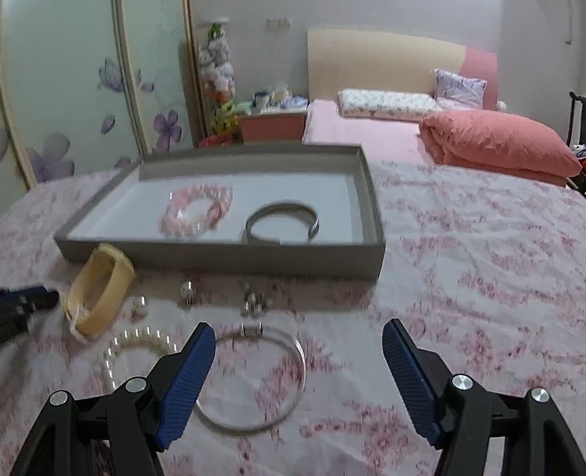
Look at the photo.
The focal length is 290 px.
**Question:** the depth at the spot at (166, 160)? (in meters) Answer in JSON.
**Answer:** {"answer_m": 0.390}

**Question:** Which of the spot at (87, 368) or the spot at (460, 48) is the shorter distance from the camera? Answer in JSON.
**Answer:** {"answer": "spot at (87, 368)"}

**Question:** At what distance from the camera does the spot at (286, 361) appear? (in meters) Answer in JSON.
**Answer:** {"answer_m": 0.164}

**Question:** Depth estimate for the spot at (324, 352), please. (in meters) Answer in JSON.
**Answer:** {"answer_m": 0.168}

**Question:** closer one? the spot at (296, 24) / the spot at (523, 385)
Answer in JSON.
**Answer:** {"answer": "spot at (523, 385)"}

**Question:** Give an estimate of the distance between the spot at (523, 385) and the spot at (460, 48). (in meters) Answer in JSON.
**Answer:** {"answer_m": 2.331}

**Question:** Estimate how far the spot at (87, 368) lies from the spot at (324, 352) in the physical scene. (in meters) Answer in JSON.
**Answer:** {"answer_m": 0.171}

